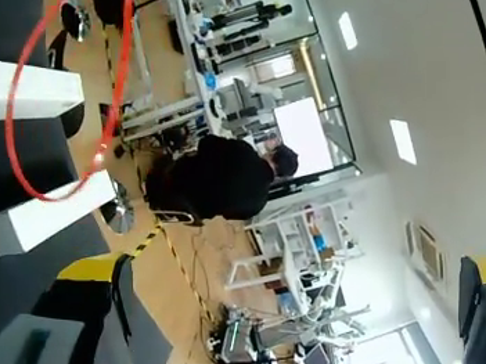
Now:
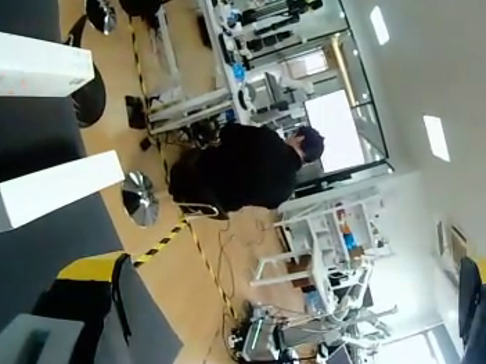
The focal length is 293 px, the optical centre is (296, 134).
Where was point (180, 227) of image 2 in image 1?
[155, 233]
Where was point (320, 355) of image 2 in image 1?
[297, 354]
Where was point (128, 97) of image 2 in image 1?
[101, 104]
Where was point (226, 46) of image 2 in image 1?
[198, 54]
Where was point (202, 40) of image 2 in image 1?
[173, 45]
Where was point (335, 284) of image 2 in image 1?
[307, 285]
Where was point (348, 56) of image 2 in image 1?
[315, 59]
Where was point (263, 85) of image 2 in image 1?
[232, 90]
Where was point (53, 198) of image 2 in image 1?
[58, 220]
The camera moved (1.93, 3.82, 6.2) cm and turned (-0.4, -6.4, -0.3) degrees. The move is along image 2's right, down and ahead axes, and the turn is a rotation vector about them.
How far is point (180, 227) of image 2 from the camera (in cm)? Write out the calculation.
Match in image 1: (155, 233)
Lens distortion: too large to triangulate
Estimated depth ≈ 203.9 cm
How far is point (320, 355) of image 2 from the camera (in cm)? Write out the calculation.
Match in image 1: (297, 354)
Lens distortion: too large to triangulate
Estimated depth ≈ 185.9 cm
